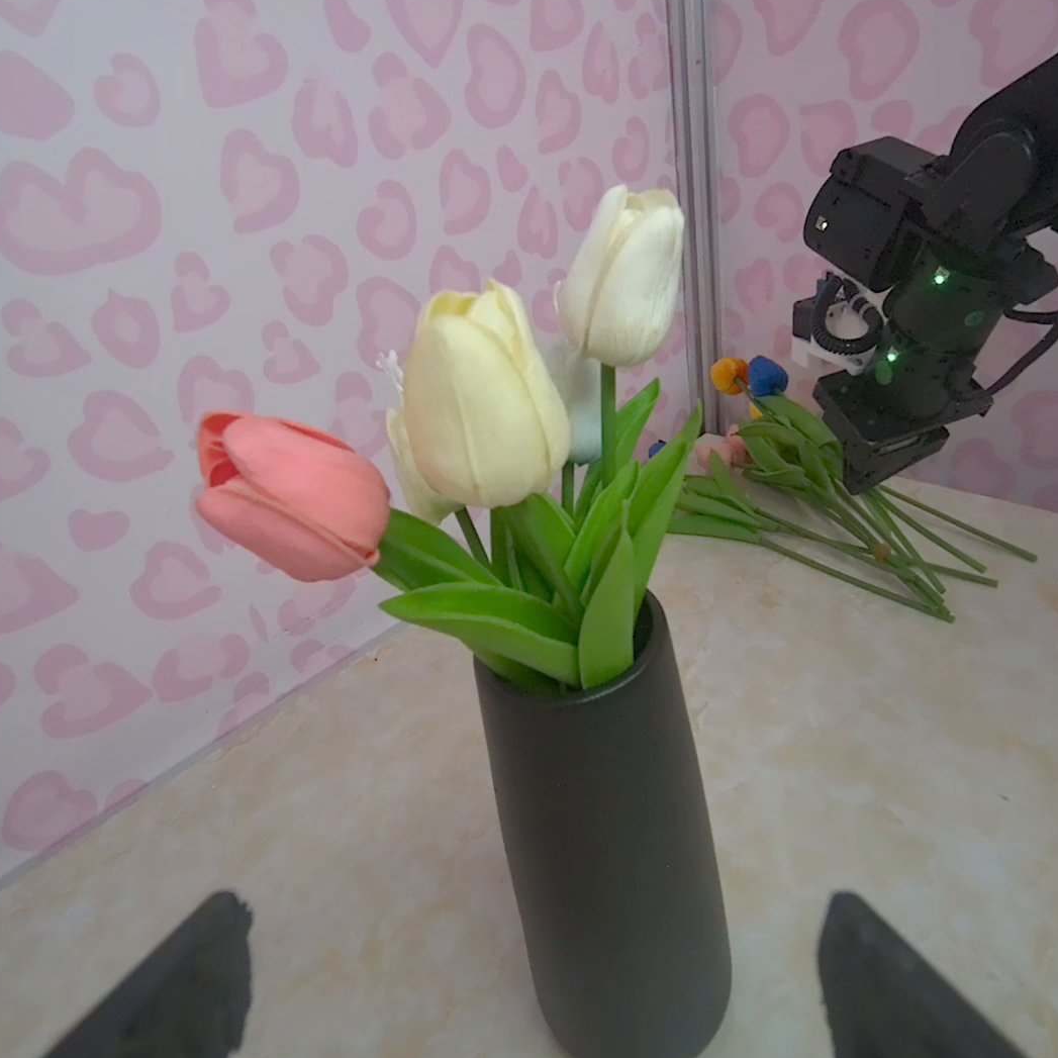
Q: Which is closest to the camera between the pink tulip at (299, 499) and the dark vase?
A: the pink tulip
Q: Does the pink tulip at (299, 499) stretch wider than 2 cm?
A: yes
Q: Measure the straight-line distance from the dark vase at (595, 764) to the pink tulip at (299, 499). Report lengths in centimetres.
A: 13.1 cm
